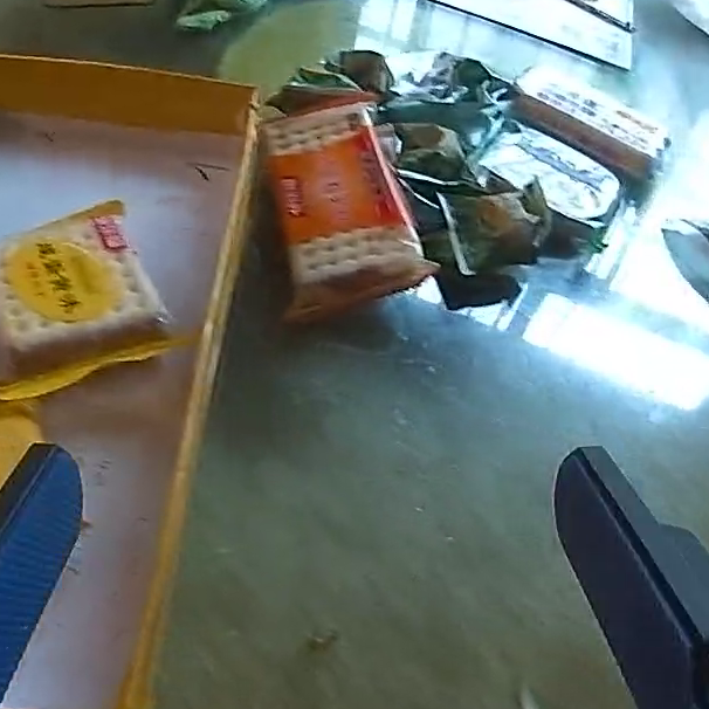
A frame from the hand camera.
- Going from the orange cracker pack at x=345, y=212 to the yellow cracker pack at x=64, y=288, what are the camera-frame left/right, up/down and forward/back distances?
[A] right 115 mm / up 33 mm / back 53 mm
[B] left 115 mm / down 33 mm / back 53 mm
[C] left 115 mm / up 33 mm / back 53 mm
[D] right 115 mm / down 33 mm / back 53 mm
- B
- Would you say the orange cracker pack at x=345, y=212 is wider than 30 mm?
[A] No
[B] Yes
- B
